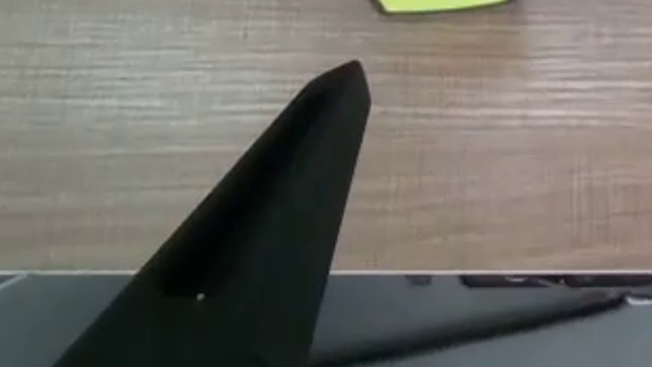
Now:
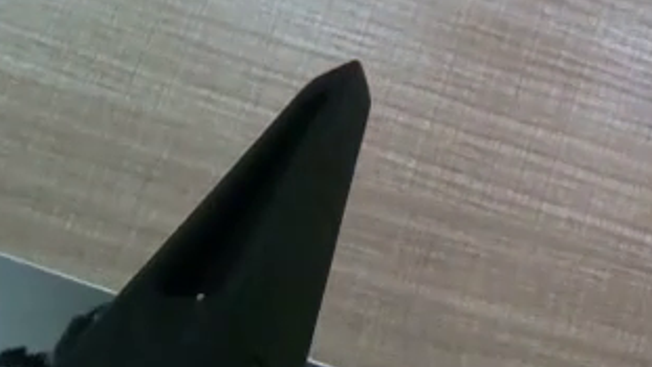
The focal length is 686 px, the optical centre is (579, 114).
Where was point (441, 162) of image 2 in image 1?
[199, 98]
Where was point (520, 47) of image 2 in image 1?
out of view
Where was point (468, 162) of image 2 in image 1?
[220, 92]
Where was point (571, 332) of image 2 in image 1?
hidden
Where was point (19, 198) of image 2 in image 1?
out of view
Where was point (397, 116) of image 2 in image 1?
[155, 74]
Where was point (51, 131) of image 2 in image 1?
out of view
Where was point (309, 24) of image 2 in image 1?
[66, 25]
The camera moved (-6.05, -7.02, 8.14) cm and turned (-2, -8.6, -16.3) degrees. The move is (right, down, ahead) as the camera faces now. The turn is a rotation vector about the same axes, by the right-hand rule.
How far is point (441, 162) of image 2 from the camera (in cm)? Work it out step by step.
Same point in image 1: (199, 98)
Lens distortion: small
Corrected for the turn = (199, 98) rotated by (2, 8.6, 16.3) degrees = (343, -9)
Parallax in y = -9 - 162 = -171 px
Pixels from centre = -9 - 114 = -123 px
Depth = (focal length * move down - pixels from centre * move ahead) / parallax = (686 * (-7.02) - (-123) * 8.14) / (-171) = (-4815.72 - (-1001.22)) / (-171) = -3814.5 / (-171) = 22.3 cm
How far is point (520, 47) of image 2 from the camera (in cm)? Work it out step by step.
Same point in image 1: out of view, so can't triangulate
Estimated depth ≈ 22.7 cm
